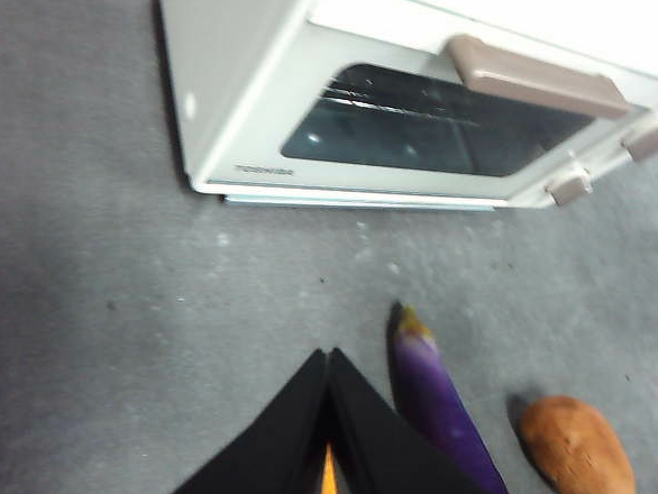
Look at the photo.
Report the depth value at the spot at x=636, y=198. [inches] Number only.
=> 27.8
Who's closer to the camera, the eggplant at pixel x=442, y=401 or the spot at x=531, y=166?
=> eggplant at pixel x=442, y=401
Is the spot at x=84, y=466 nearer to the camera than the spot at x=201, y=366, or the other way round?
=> spot at x=84, y=466
